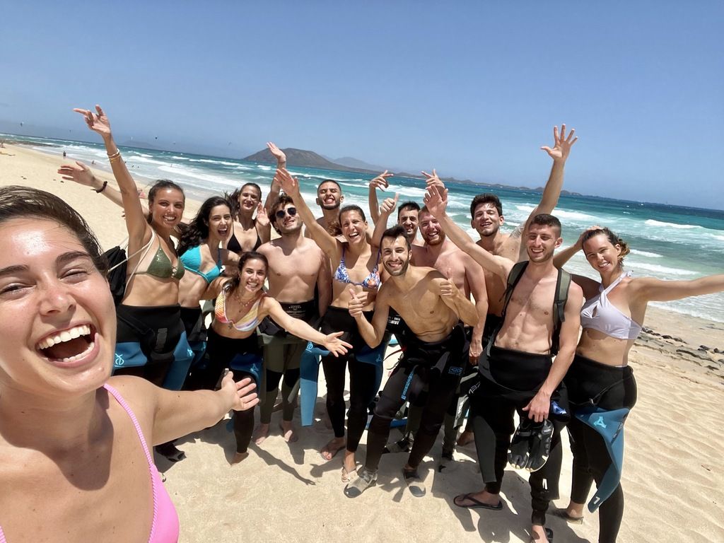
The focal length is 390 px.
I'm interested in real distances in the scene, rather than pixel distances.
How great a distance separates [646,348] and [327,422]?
7248 millimetres

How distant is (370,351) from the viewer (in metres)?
3.83

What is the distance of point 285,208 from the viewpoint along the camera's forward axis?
4.34 m

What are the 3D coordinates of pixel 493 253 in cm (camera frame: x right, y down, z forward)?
(149, -20, 444)

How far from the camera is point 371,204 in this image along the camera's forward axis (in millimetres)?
5508

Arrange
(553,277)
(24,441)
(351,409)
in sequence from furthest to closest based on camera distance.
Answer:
(351,409), (553,277), (24,441)

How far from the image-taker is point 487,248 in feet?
14.5

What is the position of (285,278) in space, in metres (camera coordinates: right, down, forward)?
(-0.79, 0.08, 4.07)

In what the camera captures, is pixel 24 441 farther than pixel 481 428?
No

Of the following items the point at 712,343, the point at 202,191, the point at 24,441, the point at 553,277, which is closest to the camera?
the point at 24,441

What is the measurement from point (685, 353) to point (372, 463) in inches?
309

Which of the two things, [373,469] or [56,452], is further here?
[373,469]

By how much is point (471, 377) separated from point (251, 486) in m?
2.28

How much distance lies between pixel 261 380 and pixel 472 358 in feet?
7.06

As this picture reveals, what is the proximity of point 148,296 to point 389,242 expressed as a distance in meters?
2.07

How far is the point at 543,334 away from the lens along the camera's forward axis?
3.17 meters

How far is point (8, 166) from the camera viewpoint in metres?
20.4

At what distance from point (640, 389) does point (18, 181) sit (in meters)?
21.4

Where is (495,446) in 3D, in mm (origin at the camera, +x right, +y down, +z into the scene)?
(1128, 1482, 3316)

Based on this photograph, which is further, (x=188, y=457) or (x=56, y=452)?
(x=188, y=457)

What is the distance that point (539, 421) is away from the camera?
3.03 metres

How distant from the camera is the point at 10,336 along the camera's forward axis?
92cm

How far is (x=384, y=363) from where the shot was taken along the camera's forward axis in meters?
6.23
